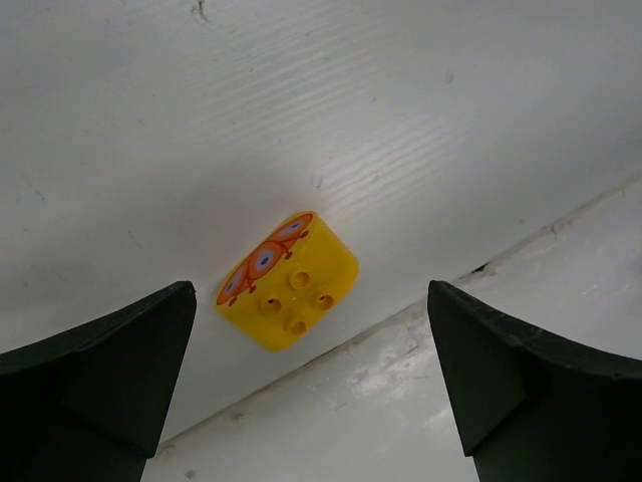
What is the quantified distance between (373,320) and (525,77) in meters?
0.158

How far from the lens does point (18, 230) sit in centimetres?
15.9

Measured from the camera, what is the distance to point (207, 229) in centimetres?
18.4

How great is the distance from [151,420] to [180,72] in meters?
0.129

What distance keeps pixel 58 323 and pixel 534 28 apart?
0.274 metres

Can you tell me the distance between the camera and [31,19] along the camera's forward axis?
13.8cm

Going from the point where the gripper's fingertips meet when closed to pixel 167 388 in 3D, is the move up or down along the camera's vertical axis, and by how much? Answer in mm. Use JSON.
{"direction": "down", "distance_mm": 29}

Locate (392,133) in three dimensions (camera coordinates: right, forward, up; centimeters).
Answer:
(3.4, 19.6, 5.7)

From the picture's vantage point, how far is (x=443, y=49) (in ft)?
0.622

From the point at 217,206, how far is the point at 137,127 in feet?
0.151

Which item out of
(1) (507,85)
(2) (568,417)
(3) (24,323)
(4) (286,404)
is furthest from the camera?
(4) (286,404)

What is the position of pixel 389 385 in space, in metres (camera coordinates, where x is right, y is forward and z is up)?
(0.043, 0.254, -0.090)

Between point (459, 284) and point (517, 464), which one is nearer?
point (517, 464)

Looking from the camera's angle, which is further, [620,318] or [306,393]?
[620,318]

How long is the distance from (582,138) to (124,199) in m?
0.256

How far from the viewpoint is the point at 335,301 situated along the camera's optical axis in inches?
6.75

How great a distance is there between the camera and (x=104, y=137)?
0.516 ft

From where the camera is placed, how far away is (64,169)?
157 mm

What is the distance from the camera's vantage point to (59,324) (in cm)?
17.7

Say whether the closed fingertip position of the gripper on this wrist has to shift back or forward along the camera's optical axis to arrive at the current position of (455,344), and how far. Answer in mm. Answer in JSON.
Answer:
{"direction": "back", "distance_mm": 30}

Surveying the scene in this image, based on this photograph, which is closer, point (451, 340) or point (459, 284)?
point (451, 340)

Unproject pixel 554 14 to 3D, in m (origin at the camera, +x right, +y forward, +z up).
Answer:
(0.120, 0.202, 0.120)

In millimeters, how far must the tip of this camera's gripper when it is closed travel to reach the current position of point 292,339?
37

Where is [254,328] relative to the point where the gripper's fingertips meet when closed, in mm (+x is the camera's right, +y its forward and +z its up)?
(-24, 20, -19)

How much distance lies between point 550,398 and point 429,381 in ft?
0.680

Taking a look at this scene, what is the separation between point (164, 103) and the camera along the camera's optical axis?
6.30 inches

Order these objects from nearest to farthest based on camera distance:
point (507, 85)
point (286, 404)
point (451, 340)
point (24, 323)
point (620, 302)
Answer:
point (451, 340), point (24, 323), point (507, 85), point (286, 404), point (620, 302)
